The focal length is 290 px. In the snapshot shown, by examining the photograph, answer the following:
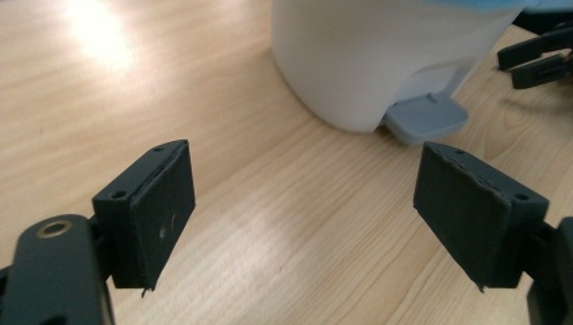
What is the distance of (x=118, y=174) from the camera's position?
8.29 inches

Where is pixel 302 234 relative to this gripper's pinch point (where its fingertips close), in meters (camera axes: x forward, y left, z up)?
(0.082, -0.001, -0.042)

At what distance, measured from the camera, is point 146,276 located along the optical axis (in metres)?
0.072

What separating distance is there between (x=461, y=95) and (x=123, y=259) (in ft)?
1.110

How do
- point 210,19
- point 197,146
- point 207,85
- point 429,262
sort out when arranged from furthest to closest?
point 210,19 > point 207,85 > point 197,146 > point 429,262

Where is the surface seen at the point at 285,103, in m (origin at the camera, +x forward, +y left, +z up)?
(0.273, -0.001, 0.054)

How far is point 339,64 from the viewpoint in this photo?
21.7 cm

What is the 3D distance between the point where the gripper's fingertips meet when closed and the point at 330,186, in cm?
11.1

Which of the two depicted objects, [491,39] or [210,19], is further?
[210,19]

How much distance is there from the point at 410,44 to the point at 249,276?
178 mm

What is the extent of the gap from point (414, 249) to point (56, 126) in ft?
0.937

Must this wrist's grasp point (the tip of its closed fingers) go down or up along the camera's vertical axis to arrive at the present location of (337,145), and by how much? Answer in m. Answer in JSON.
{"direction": "up", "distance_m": 0.020}

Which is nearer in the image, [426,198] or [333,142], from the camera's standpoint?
[426,198]

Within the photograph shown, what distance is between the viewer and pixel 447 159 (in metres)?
0.088

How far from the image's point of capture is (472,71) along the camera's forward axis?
23.8cm

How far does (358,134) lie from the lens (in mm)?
257

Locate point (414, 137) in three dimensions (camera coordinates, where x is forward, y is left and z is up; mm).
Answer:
(220, -98, 18)

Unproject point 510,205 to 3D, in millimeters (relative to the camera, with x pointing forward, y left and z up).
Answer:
(67, -52, -10)

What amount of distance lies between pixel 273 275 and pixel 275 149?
0.325 ft

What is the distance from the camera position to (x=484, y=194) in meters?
0.074

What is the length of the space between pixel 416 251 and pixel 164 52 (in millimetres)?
297

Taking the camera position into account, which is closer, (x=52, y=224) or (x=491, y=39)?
(x=52, y=224)

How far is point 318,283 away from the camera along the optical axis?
17.7cm

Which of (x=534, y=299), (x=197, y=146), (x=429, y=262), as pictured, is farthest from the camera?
(x=197, y=146)

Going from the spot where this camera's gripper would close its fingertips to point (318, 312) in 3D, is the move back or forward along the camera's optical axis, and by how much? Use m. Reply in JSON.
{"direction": "forward", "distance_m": 0.055}

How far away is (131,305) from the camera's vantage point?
0.161 meters

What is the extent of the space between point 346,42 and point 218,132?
121mm
